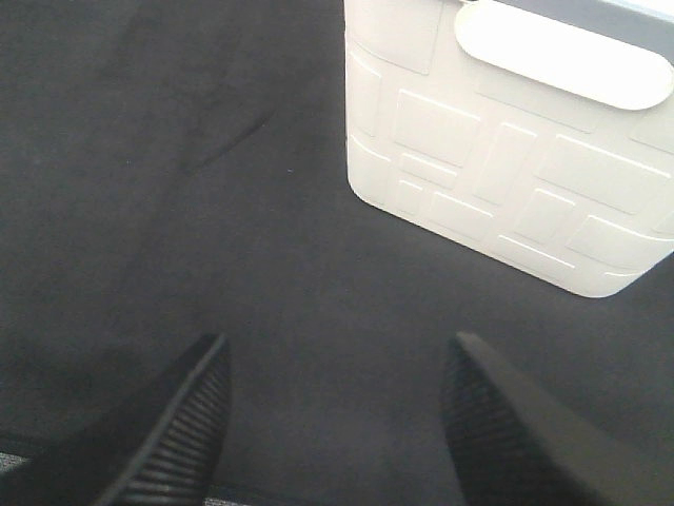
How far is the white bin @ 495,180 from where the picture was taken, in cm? 30.2 cm
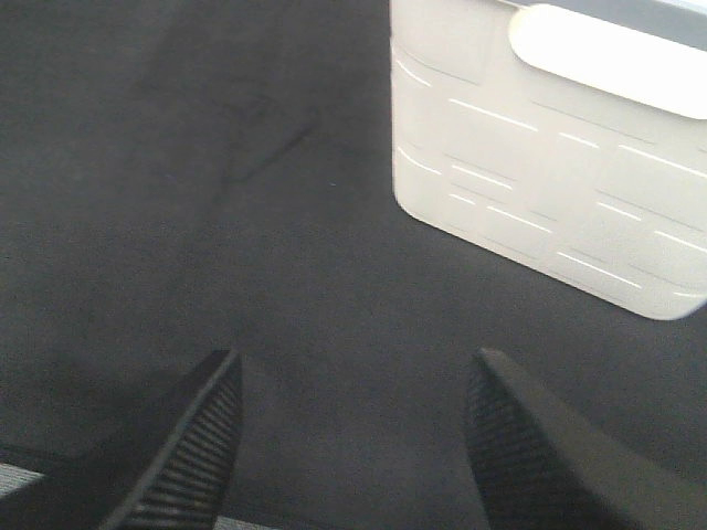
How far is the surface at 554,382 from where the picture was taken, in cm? 34.6 cm
